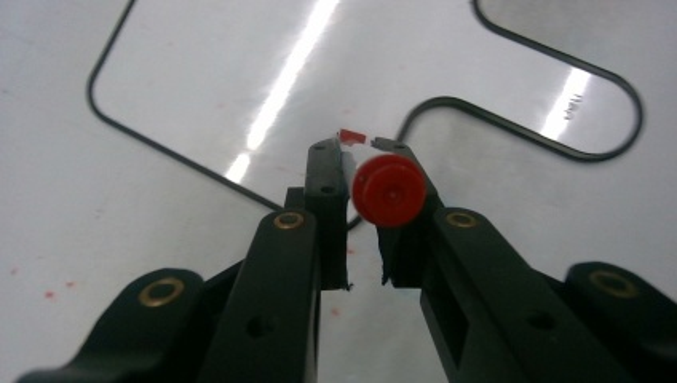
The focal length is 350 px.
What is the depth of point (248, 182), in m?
0.168
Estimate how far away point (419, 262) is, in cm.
8.9
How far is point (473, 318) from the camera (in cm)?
6.0
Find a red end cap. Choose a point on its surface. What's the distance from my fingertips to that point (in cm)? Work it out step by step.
Where the fingertips would meet: at (353, 176), depth ~ 10.8 cm
Red end cap: at (388, 182), depth ~ 7.8 cm
Forward = object depth - fingertip depth = 7.8 - 10.8 = -3.0 cm
Right of the fingertips ~ 0.7 cm
Down from the fingertips ~ 0.3 cm
Total distance = sqrt(forward**2 + right**2 + down**2) = sqrt((-3.0)**2 + 0.7**2 + 0.3**2) = 3.1 cm
